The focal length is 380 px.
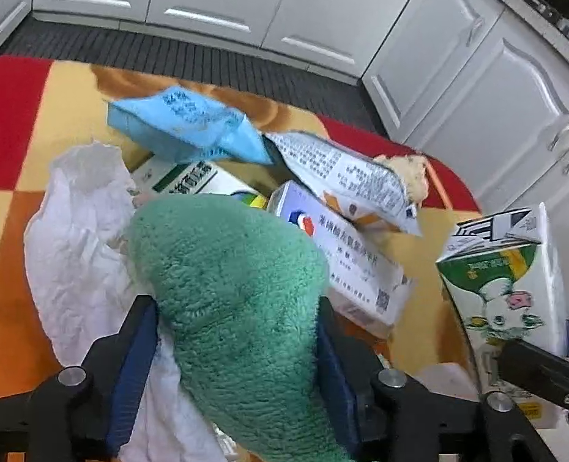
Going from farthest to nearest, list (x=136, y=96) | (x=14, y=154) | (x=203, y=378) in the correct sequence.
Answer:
(x=136, y=96)
(x=14, y=154)
(x=203, y=378)

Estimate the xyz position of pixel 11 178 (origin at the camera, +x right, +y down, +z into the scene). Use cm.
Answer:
(-17.7, -3.4, 19.9)

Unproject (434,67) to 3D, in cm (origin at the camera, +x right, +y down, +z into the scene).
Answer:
(52.6, -54.3, 112.9)

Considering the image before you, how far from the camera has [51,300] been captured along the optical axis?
0.10 metres

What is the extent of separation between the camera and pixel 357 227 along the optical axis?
24.3cm

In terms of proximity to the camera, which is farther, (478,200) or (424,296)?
(478,200)

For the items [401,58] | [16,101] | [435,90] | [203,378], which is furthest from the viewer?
[401,58]

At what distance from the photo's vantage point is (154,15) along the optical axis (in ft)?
3.80

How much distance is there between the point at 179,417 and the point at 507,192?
987 millimetres

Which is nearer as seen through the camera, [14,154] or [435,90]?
[14,154]

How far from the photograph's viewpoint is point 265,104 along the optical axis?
342 millimetres

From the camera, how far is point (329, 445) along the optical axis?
0.10 meters

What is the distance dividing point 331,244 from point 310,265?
4.21 inches

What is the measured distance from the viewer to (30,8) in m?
0.96

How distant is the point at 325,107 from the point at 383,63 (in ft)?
1.08

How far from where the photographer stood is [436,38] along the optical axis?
1.11 m

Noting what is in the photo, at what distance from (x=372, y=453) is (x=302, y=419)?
3.2 centimetres

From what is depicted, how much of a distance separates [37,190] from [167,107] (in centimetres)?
10.1

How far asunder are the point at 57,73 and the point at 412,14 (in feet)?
4.50

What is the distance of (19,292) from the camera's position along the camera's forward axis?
0.548 ft

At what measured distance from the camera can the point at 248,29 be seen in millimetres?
1288

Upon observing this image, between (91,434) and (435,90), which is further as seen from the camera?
(435,90)

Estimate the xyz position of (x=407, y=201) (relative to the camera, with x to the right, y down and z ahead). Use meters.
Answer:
(0.087, -0.020, 0.255)
